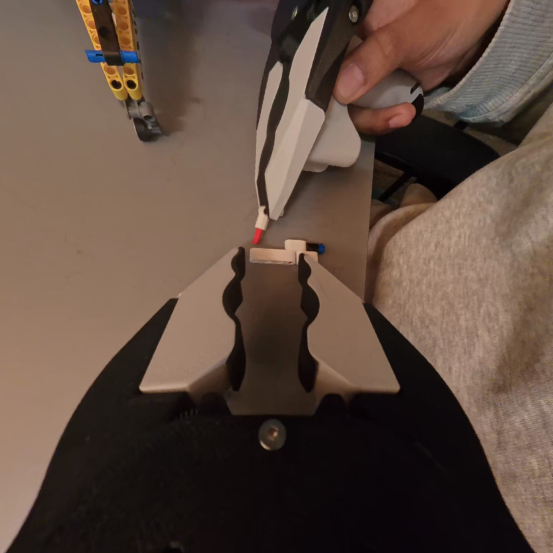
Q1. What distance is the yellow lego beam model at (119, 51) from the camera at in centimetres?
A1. 12.1 centimetres.

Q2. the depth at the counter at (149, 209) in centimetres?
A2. 15.5 centimetres.

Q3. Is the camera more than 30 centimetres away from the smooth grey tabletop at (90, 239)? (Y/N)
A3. N.

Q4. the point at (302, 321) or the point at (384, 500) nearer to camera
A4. The point at (384, 500).

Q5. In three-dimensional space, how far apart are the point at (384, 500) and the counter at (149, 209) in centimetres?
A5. 17.6 centimetres.

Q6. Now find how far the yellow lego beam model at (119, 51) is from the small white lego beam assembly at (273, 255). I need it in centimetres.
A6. 13.6 centimetres.

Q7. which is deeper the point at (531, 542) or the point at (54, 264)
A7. The point at (54, 264).

